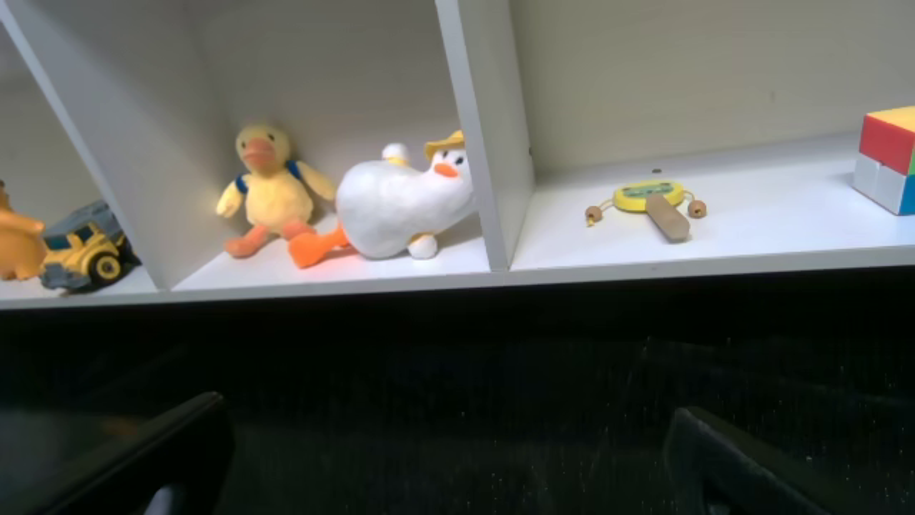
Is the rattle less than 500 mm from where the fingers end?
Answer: Yes.
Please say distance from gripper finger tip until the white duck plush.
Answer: 258 mm.
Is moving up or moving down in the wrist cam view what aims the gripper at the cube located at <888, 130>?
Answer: Up.
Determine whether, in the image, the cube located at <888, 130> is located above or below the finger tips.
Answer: Above.
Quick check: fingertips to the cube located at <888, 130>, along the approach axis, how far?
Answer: 216 mm.
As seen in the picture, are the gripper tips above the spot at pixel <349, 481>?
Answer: Yes.
